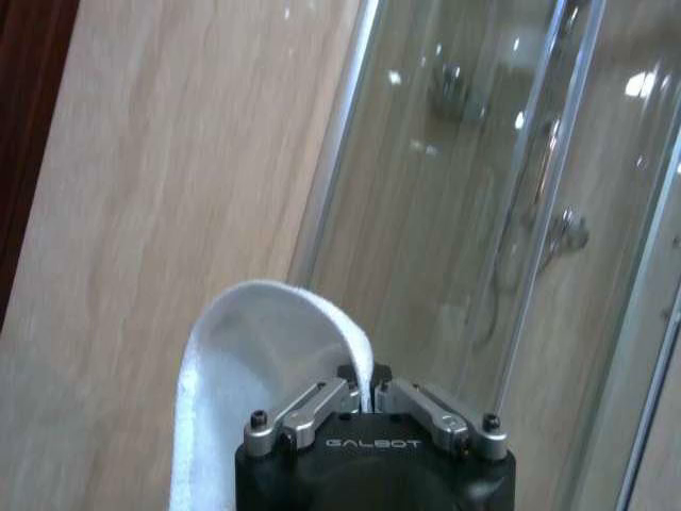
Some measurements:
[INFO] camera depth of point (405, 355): 65.0 centimeters
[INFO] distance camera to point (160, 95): 40.0 centimeters
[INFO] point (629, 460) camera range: 82.7 centimeters
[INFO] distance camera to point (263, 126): 56.0 centimeters
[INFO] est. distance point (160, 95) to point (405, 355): 49.6 centimeters
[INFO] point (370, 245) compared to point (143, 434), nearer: Point (143, 434)
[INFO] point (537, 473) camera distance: 122.2 centimeters
